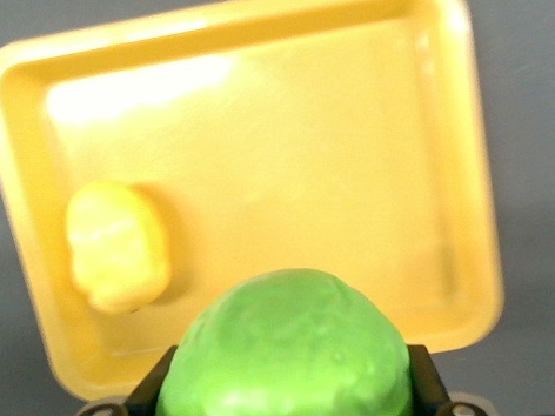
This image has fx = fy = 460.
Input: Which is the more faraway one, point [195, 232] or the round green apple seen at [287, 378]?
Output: Point [195, 232].
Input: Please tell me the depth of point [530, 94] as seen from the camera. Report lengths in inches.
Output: 12.3 inches.
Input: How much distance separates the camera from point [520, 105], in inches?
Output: 12.4 inches.
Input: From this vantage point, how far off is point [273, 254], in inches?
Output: 13.5 inches.
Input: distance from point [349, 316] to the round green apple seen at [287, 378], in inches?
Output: 1.1 inches.
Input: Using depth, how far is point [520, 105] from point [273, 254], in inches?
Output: 8.3 inches.
